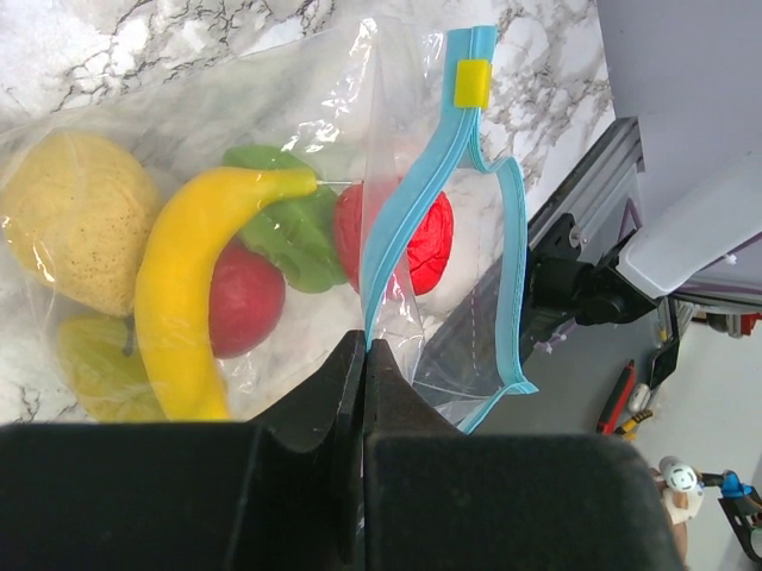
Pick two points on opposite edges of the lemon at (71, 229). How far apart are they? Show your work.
True span ≈ 8.0 cm
Endpoints: (54, 289), (99, 135)
Span in pixels = √((99 − 54)² + (289 − 135)²) = 160 px
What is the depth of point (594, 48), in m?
0.580
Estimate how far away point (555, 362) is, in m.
0.652
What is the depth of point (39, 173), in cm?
21.2
